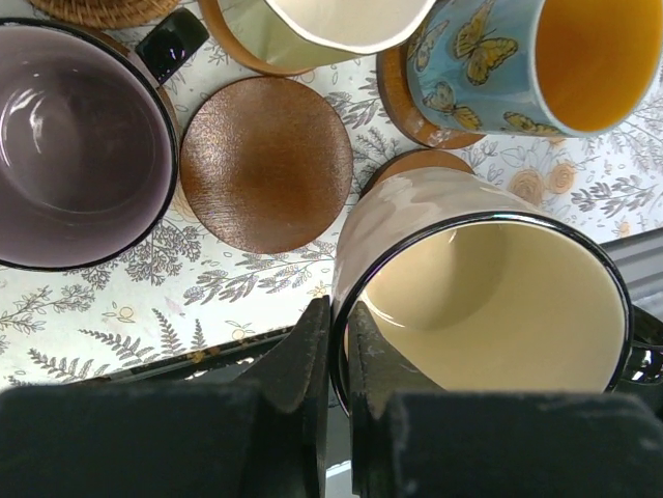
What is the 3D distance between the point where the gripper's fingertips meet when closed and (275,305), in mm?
173

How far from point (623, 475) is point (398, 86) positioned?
293 millimetres

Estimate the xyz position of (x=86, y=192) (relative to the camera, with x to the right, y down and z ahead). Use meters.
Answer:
(-0.132, -0.030, 0.243)

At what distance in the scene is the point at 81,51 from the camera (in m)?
0.17

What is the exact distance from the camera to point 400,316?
186 millimetres

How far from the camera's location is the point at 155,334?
0.29 meters

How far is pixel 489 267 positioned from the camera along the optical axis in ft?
0.58

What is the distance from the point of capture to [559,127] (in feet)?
0.67

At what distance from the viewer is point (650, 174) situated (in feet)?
1.37

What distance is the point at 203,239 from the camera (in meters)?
0.29

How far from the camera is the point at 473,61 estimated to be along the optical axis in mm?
224

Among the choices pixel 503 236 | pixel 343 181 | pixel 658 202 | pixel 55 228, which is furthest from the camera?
pixel 658 202

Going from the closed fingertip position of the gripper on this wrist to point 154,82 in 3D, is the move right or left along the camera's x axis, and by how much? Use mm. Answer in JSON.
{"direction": "left", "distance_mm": 72}

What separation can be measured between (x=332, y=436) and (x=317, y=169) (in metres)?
0.21

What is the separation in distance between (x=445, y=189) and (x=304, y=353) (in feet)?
0.26

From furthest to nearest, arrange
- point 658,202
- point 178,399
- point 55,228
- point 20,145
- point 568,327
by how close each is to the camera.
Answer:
1. point 658,202
2. point 20,145
3. point 55,228
4. point 568,327
5. point 178,399

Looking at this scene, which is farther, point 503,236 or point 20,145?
point 20,145

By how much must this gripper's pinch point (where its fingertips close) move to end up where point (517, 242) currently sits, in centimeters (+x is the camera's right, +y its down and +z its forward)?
(6.7, -2.3, 1.5)

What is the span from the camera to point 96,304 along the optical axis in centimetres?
27.4

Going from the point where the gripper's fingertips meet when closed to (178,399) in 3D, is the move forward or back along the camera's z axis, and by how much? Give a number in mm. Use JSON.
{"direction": "back", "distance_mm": 115}

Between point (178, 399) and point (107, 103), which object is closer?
point (178, 399)

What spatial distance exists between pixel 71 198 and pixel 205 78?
10.0 cm

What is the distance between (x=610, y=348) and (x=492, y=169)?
24.5cm

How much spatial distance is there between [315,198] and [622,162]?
30.1 cm

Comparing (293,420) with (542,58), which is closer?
(293,420)

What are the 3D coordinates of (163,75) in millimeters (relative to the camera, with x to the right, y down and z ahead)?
(-66, -68, 177)

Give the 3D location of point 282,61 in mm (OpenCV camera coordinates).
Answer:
(-25, -95, 227)
